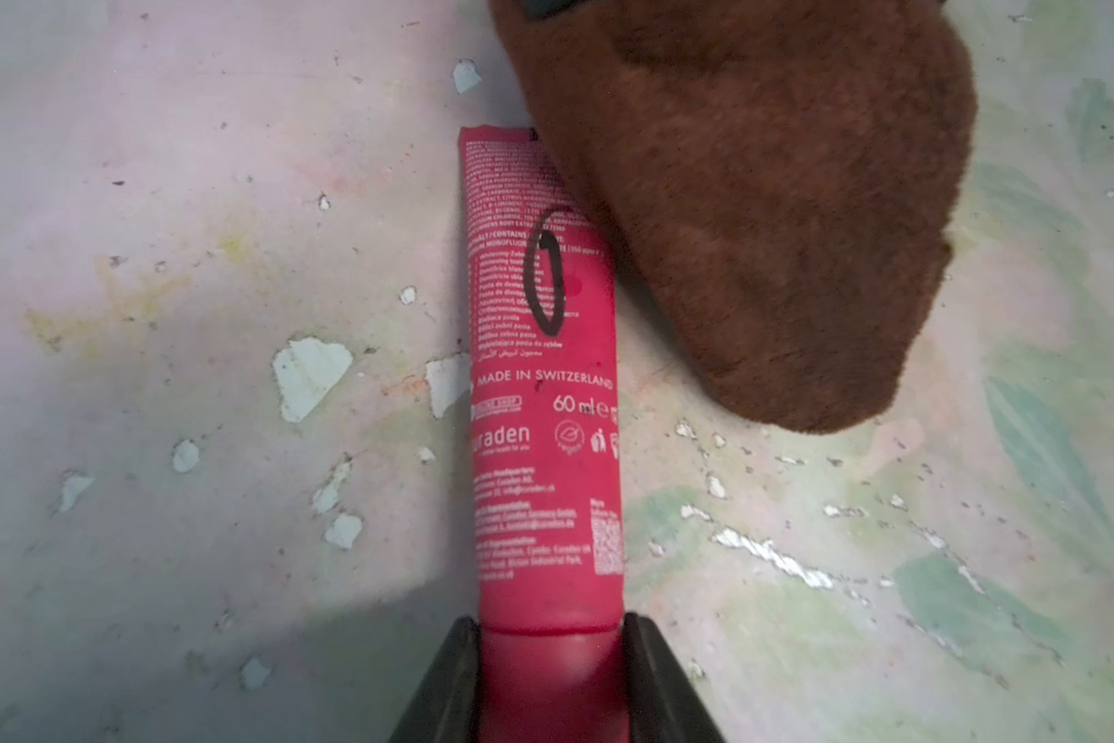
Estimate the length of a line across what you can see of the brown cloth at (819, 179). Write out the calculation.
True size ≈ 8.0 cm
Edges: (564, 179), (962, 179)
Size in the image = 962 - 564 = 398 px
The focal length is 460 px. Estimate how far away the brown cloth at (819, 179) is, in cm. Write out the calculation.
Distance from the camera = focal length × true size / size in the image = 460 × 8.0 / 398 = 9.2 cm
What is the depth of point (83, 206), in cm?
11.8
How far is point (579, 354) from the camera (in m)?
0.103
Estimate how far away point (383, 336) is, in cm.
11.8
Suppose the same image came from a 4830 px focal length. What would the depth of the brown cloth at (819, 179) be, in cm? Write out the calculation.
Distance from the camera = focal length × true size / size in the image = 4830 × 8.0 / 398 = 97.1 cm
